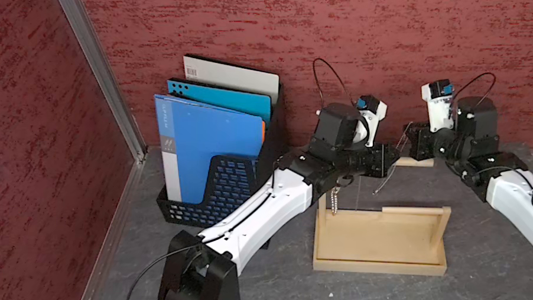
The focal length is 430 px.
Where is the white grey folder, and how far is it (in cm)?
(228, 77), 99.7 cm
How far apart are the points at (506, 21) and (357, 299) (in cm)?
70.6
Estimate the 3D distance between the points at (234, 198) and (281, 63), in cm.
35.5
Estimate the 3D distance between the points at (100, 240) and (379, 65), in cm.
82.4
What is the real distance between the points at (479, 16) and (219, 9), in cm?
57.8
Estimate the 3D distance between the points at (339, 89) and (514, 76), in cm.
44.4
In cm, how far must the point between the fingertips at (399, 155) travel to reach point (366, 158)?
12.0
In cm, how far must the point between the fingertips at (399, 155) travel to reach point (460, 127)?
16.1
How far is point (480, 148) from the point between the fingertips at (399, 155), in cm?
18.3
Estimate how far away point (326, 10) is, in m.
0.937
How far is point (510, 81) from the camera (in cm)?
109.5
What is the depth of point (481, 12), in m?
0.947
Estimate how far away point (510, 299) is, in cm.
95.4
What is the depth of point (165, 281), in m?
0.550
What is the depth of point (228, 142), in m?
0.877
